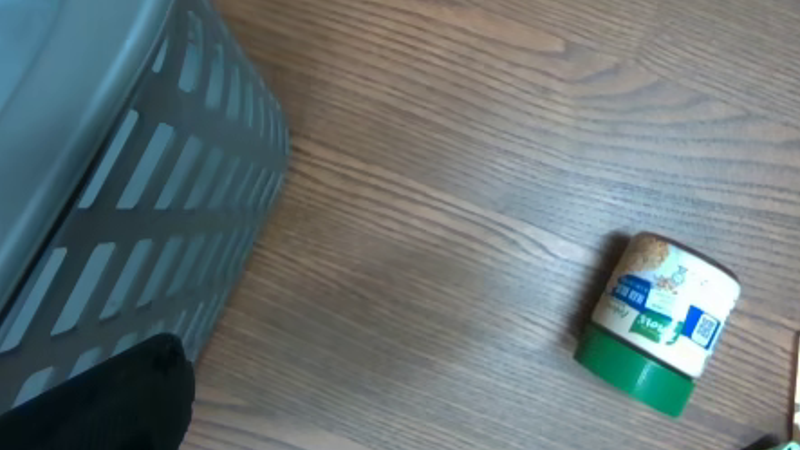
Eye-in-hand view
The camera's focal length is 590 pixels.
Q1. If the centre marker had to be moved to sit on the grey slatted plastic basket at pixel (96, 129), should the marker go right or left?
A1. left

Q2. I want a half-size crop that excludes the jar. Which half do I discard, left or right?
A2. right

